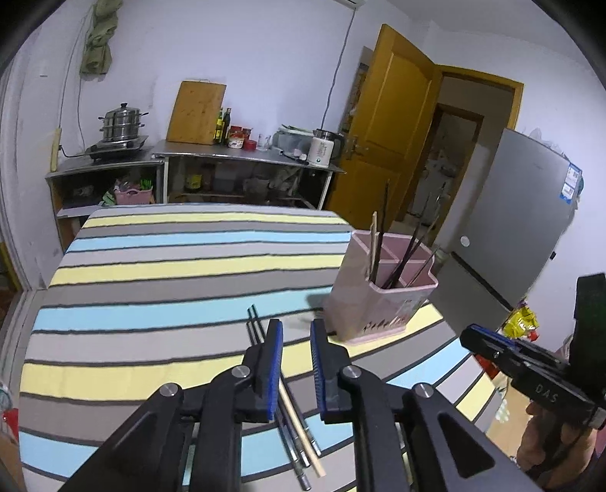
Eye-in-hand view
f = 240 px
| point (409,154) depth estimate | 183.5 cm |
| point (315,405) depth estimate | 23.5 cm |
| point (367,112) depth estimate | 144.6 cm |
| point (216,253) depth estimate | 44.4 cm |
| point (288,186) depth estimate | 177.4 cm |
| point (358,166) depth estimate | 167.6 cm |
